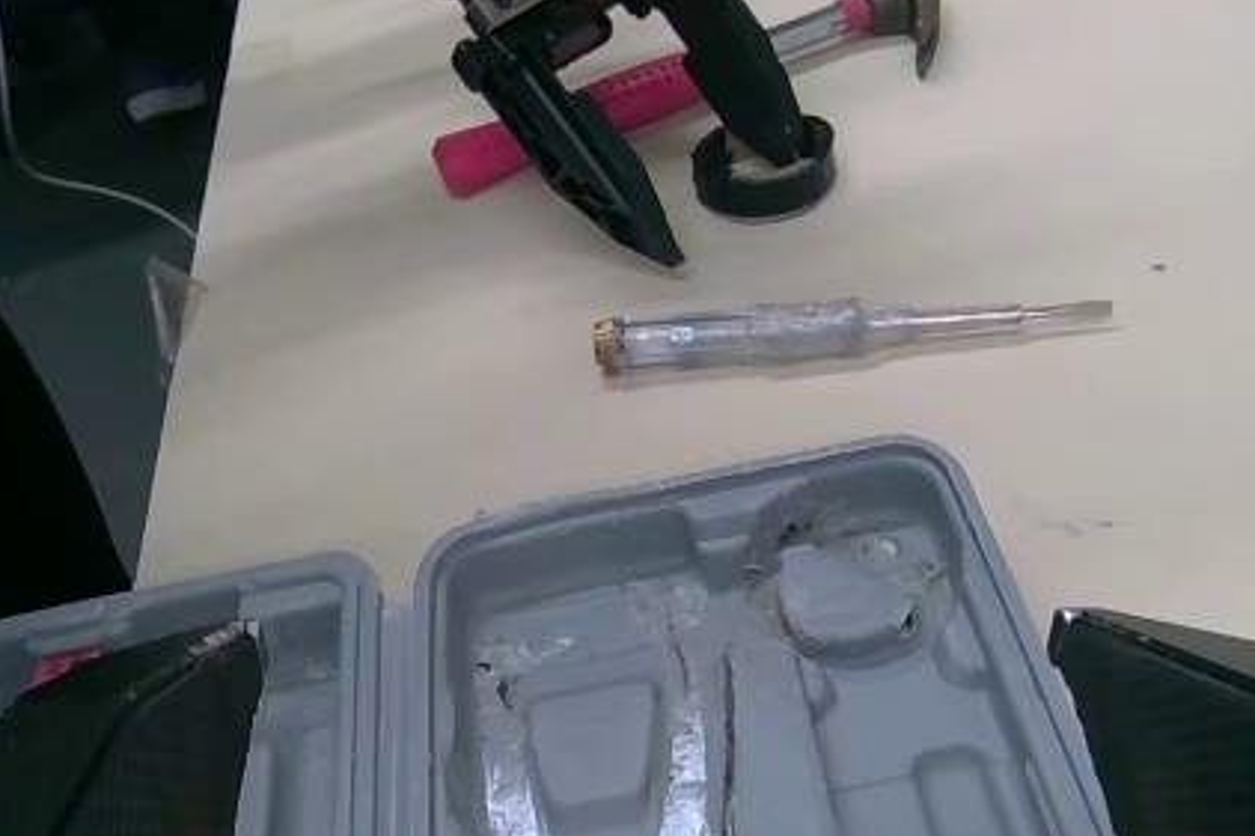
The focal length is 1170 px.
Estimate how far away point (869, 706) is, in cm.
22.4
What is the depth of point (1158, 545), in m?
0.242
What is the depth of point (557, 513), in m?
0.262
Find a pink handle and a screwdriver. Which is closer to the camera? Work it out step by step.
Pink handle: pixel (655, 90), depth ≈ 37.8 cm
Screwdriver: pixel (768, 331), depth ≈ 30.2 cm
Comparison: 30.2 < 37.8
Closer to the camera: screwdriver
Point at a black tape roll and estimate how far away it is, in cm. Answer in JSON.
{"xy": [750, 197], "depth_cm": 34.1}
